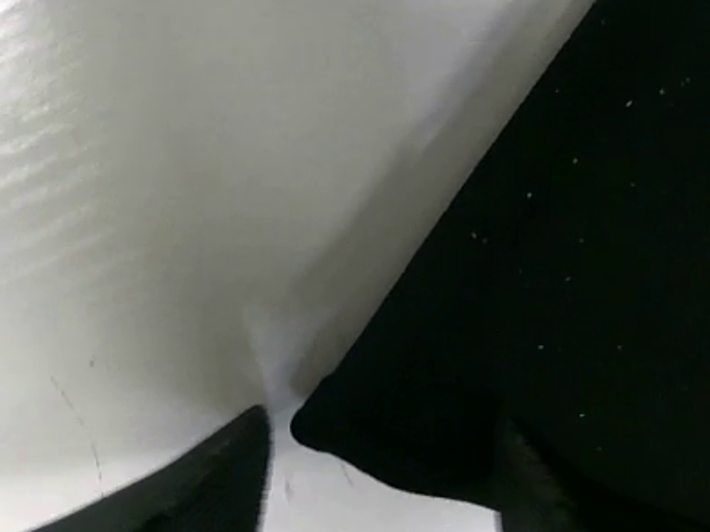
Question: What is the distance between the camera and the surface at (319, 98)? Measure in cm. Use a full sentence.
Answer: The camera depth at the surface at (319, 98) is 11.7 centimetres.

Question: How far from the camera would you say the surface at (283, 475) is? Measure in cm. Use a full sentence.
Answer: From the viewpoint of this photo, the surface at (283, 475) is 16.0 centimetres away.

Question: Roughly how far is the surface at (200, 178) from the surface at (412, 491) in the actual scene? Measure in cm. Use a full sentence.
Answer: The vector from the surface at (200, 178) to the surface at (412, 491) has a length of 8.7 centimetres.

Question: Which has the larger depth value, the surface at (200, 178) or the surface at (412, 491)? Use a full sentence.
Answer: As for the surface at (200, 178) and the surface at (412, 491), the farther away is the surface at (412, 491).

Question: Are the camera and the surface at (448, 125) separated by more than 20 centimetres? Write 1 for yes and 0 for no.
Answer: 0

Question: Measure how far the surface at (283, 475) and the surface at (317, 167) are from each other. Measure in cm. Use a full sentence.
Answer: The distance from the surface at (283, 475) to the surface at (317, 167) is 7.5 centimetres.

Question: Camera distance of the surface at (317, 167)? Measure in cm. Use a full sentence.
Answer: The distance from the camera to the surface at (317, 167) is 12.2 centimetres.

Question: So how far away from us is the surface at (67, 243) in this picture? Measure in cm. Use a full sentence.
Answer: From where the picture was taken, the surface at (67, 243) is about 12.2 centimetres away.

